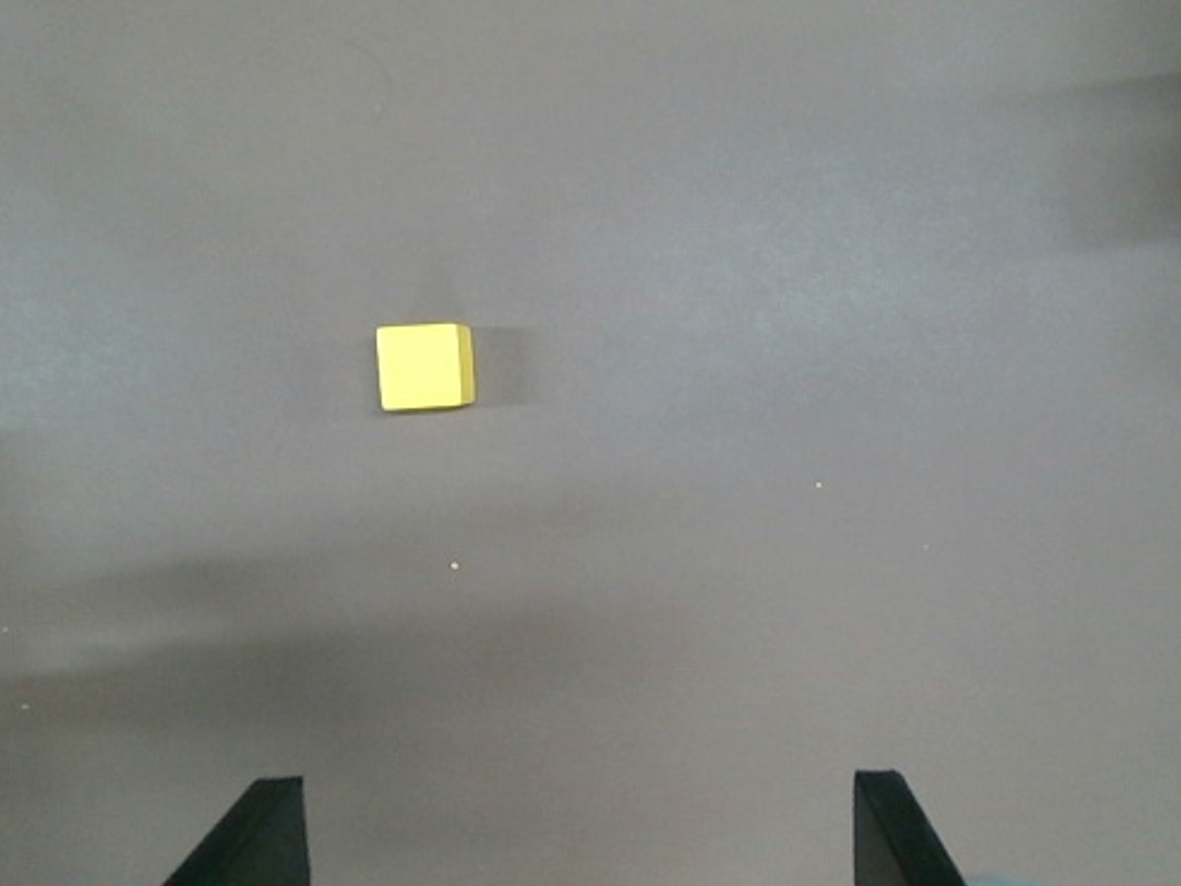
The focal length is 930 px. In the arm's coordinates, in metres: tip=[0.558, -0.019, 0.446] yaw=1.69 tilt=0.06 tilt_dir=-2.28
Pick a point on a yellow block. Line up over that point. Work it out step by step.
Yellow block: at (426, 358)
Spot straight below the gripper: (648, 495)
Gap right in the image ≈ -0.131 m
Gap up in the image ≈ 0.089 m
Image right, in the arm's axes = (cos(yaw), sin(yaw)) = (cos(1.69), sin(1.69)) = (-0.119, 0.993)
Image up, in the arm's axes = (-sin(yaw), cos(yaw)) = (-0.993, -0.119)
Move = gap right · image right + gap up · image up = -0.131 · (-0.119, 0.993) + 0.089 · (-0.993, -0.119) = (-0.073, -0.141) m
Goal = tip + move = (0.558, -0.019) + (-0.073, -0.141) = (0.485, -0.160) m
Distance to move = √((-0.073)² + (-0.141)²) = 0.159 m
Lined up before moving (within 0.02 m)? 0.159 ≥ 0.02, so no
